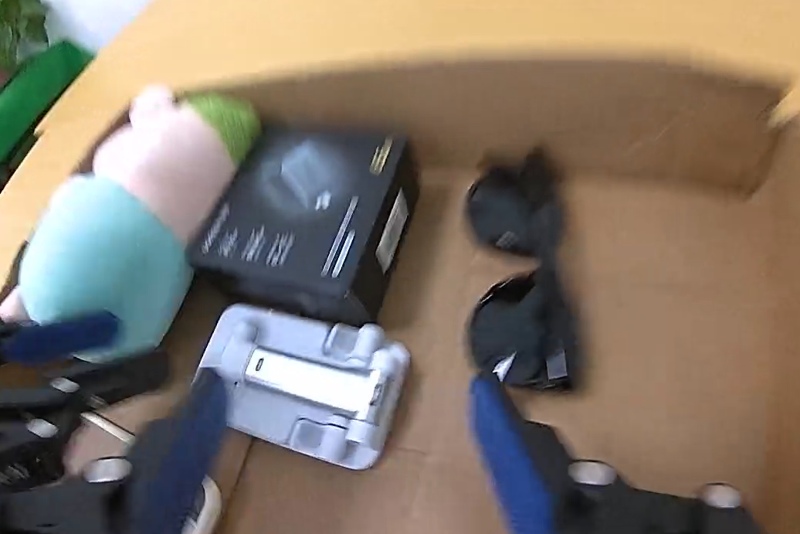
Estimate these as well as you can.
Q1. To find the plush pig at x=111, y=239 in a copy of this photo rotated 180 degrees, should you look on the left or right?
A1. Right.

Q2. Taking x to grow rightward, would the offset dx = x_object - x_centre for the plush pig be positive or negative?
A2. Negative.

